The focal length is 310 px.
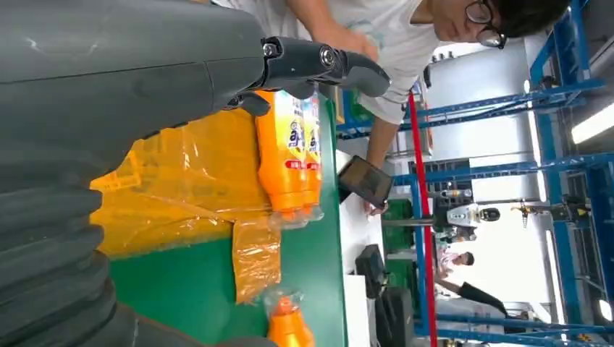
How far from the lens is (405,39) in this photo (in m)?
0.766

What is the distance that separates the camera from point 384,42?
773 mm

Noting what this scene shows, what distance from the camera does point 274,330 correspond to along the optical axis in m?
0.460

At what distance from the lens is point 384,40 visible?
2.519 feet

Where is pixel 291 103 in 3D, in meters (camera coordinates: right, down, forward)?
(-0.032, -0.110, 0.476)

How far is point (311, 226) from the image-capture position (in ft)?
2.250

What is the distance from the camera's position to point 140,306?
298 mm

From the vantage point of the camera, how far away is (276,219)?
0.522 metres

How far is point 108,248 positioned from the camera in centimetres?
27.2

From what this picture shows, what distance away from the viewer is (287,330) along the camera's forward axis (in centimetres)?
45.8
